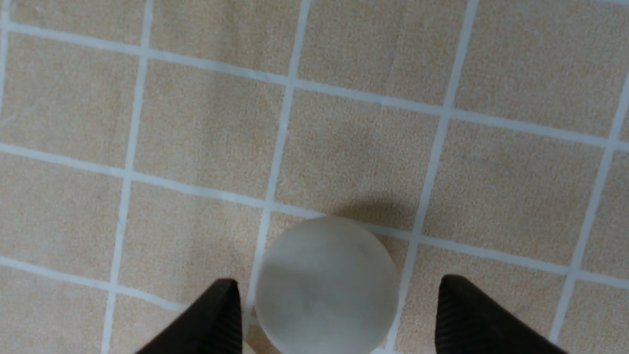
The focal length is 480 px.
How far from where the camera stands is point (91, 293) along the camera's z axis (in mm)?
166

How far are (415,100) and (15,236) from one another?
0.466ft

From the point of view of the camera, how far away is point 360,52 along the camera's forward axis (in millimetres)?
144

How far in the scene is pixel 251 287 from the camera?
15.8cm

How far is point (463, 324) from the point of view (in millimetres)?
96

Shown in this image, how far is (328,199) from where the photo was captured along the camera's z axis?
0.151 m

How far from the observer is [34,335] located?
171 millimetres

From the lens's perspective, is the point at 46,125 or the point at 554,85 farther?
the point at 46,125

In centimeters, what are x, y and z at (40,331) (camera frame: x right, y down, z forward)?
(-9.7, 5.4, 17.0)

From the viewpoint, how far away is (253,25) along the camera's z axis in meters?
0.147

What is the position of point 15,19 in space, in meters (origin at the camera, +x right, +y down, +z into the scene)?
(-0.096, -0.051, 0.156)

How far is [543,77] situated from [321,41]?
0.215 feet

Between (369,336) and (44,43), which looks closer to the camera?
(369,336)

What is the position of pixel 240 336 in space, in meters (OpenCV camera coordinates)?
(-0.018, 0.039, 0.116)

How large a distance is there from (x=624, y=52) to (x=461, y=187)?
0.058 metres

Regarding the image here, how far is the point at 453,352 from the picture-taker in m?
0.103

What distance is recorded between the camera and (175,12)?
5.89 inches

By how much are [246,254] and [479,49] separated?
9.6cm

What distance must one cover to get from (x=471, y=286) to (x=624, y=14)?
0.091 metres

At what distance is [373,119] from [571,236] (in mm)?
69
